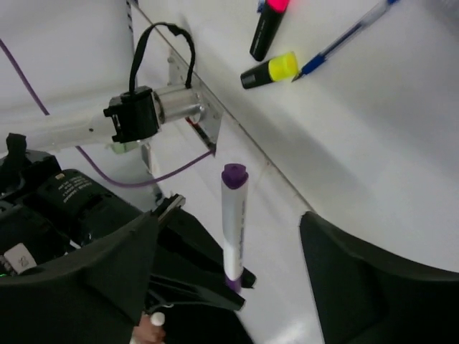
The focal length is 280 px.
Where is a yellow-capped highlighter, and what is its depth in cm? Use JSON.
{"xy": [280, 68], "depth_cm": 33.0}
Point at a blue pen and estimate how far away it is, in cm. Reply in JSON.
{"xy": [375, 16], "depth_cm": 23.3}
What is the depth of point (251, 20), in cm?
36.0
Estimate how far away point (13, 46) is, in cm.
64.2
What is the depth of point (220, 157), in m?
0.56
